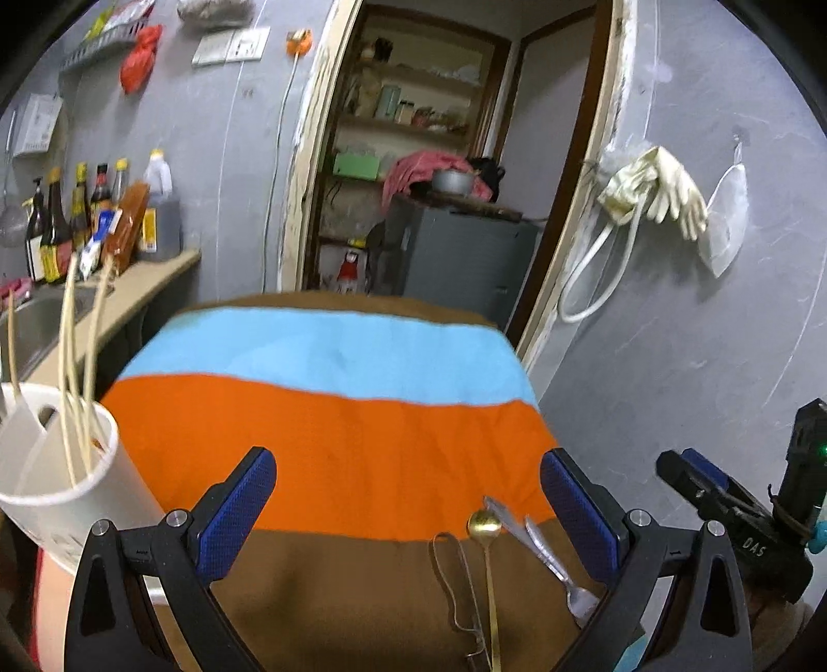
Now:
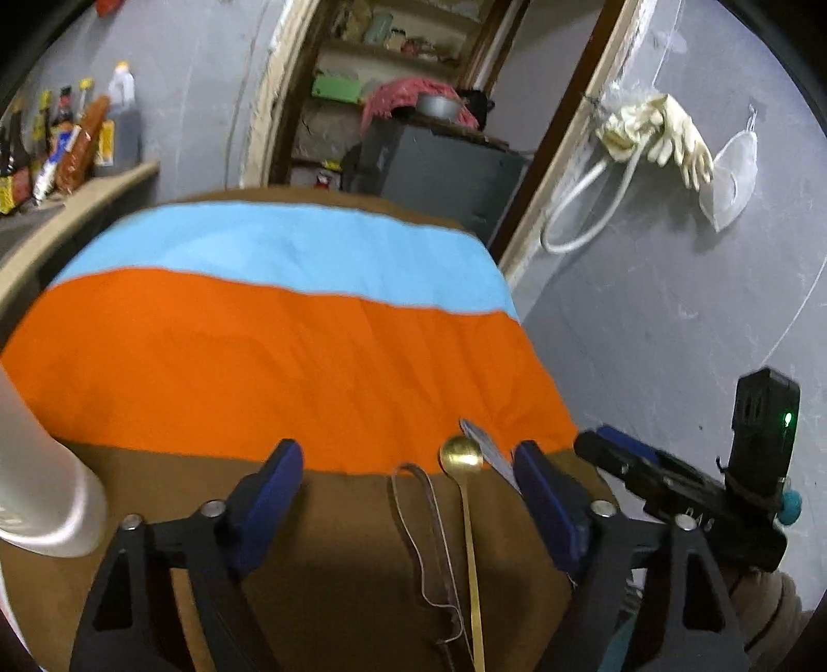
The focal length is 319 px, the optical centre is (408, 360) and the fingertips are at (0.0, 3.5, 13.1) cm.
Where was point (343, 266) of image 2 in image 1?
[383, 372]
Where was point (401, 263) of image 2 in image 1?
[431, 365]
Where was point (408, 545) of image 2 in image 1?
[444, 589]
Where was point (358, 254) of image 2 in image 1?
[395, 359]
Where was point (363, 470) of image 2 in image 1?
[409, 537]
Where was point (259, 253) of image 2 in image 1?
[311, 361]
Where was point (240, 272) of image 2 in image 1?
[299, 381]
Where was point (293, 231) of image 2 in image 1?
[336, 338]
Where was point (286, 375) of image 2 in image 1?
[346, 468]
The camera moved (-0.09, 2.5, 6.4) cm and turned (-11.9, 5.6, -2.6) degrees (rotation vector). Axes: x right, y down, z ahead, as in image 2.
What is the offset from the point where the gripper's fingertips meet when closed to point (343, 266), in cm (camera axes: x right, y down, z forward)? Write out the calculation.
Same point in image 1: (383, 372)
Lens distortion: too large to triangulate
Depth ≈ 28.5 cm
Right of the camera ≈ -6.1 cm
Down from the camera ≈ -8.7 cm
Offset = (right, down, depth) − fingertips = (-6.1, -8.7, 28.5) − (0.0, 3.5, 13.1) = (-6.1, -12.2, 15.4) cm
Between the fingers? no
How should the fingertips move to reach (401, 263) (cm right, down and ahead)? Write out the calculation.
Same point in image 1: (431, 365)
Lens distortion: too large to triangulate
Depth ≈ 31.6 cm
Right of the camera ≈ -0.7 cm
Down from the camera ≈ -9.9 cm
Offset = (right, down, depth) − fingertips = (-0.7, -9.9, 31.6) − (0.0, 3.5, 13.1) = (-0.7, -13.4, 18.5) cm
Between the fingers? no
